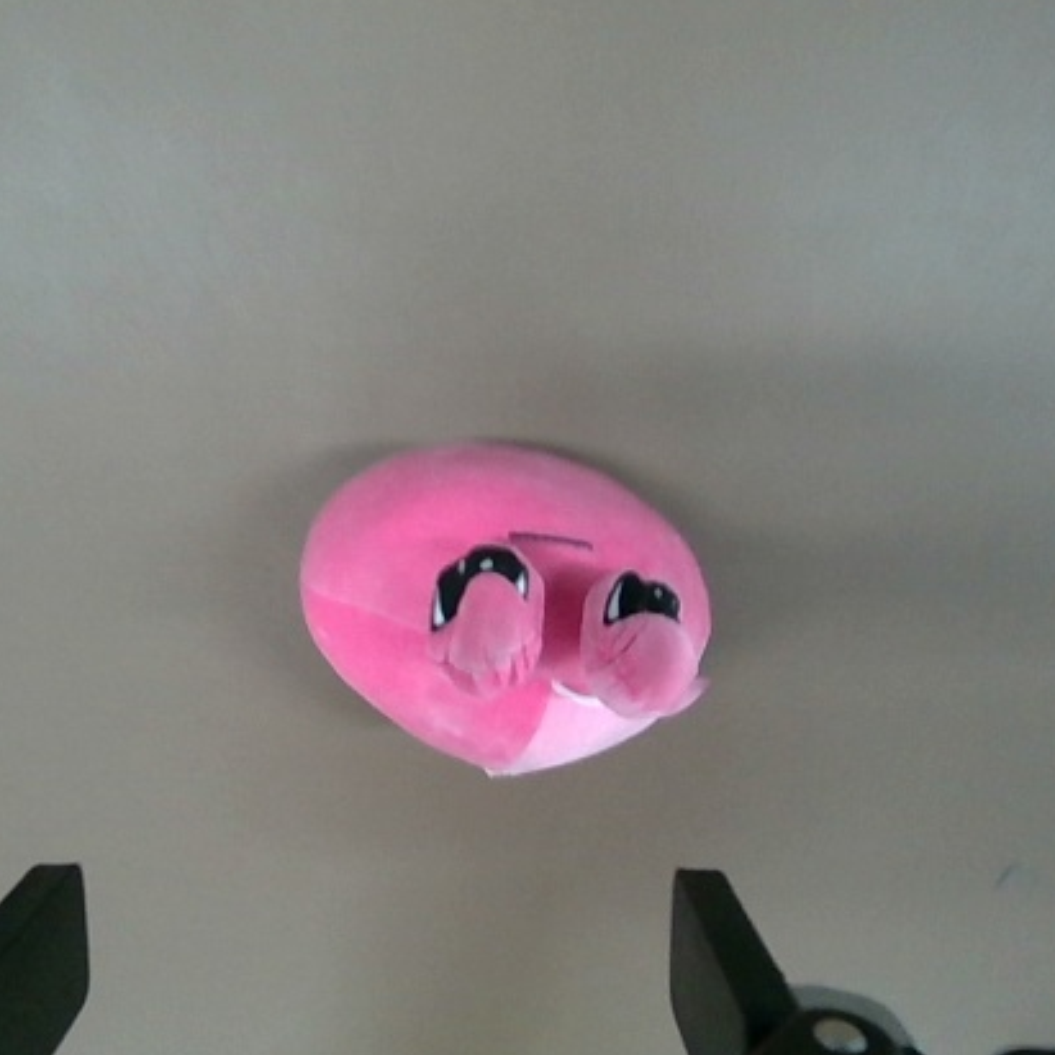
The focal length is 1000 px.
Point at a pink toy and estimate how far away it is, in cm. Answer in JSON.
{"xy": [499, 594], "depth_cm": 35.5}
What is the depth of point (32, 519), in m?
0.524
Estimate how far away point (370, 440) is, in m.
0.520
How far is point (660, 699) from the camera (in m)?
0.361
